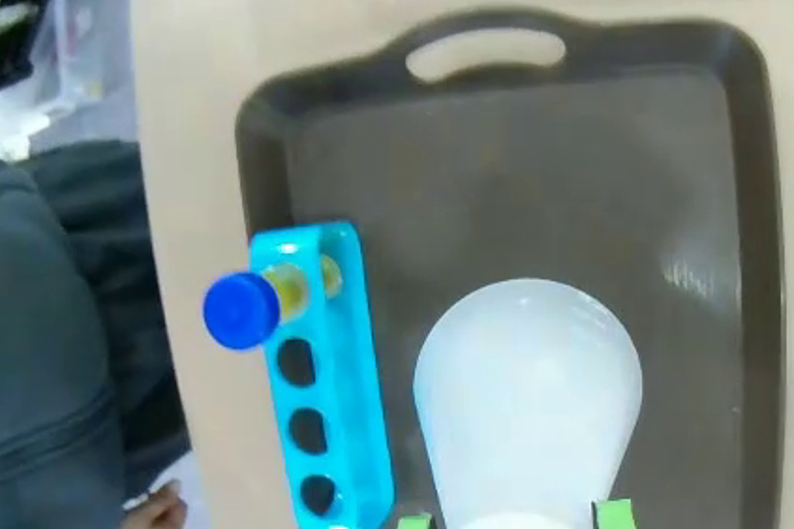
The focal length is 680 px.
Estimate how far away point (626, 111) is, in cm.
33.5
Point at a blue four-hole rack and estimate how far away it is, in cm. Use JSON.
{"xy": [321, 421], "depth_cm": 37.4}
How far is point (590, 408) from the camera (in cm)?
19.2
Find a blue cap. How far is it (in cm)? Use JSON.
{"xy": [241, 310], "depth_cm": 28.6}
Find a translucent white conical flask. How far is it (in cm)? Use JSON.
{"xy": [526, 396], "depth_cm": 18.9}
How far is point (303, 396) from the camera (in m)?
0.353
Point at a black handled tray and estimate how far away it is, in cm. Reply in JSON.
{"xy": [732, 280], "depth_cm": 34.4}
